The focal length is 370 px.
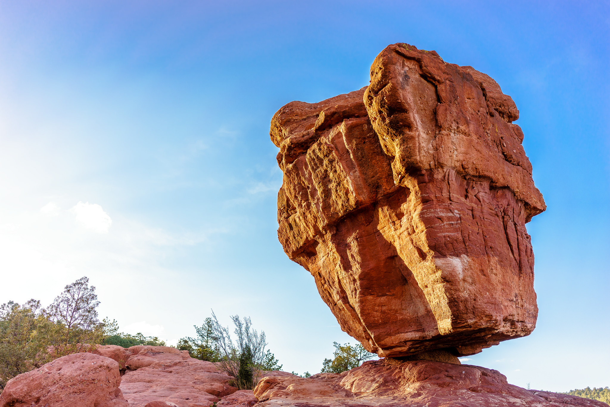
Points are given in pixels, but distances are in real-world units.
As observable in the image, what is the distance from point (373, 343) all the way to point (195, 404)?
6.10m

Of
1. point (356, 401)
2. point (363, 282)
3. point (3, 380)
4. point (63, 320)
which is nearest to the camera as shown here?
point (356, 401)

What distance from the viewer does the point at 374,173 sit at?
983 cm

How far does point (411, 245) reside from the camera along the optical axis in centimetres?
879

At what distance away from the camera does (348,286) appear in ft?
35.7

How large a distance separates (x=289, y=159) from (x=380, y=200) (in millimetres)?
3831

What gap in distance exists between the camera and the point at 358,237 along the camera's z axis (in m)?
10.6

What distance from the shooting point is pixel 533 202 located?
10.8m

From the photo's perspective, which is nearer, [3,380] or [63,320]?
[3,380]

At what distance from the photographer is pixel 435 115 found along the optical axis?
8.83 meters

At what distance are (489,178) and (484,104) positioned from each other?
2.34 metres

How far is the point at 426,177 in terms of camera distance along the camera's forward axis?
848 cm

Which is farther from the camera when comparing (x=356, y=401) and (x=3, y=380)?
(x=3, y=380)

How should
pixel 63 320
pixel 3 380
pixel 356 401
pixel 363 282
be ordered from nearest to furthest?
pixel 356 401
pixel 363 282
pixel 3 380
pixel 63 320

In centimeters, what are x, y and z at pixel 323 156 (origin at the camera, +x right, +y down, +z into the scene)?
(53, -138, 1068)

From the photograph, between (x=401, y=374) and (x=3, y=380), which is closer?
(x=401, y=374)

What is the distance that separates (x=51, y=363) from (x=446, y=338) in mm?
10015

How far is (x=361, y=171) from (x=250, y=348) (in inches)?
490

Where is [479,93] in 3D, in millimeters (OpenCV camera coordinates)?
(4906, -3082, 10234)

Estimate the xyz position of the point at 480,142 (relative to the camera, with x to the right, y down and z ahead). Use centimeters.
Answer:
(446, -155, 925)

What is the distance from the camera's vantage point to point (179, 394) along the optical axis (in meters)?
12.9

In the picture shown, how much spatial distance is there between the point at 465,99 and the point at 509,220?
134 inches

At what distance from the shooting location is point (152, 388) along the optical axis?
14211 mm
